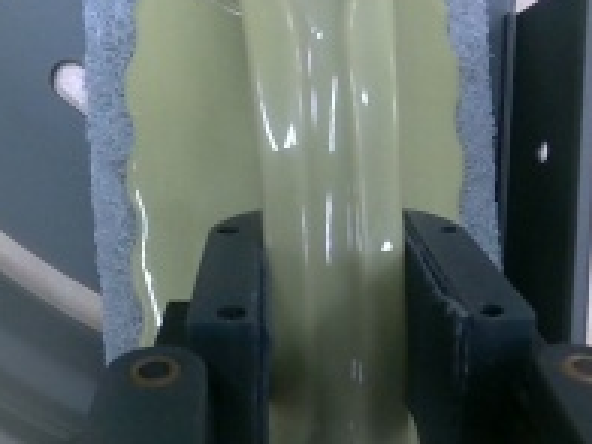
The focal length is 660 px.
**What distance separates the surface at (225, 143) from the glossy yellow-green arched handle near (300, 77)?**
2.0cm.

**Find the depth of the surface at (237, 258).**
8.7cm.

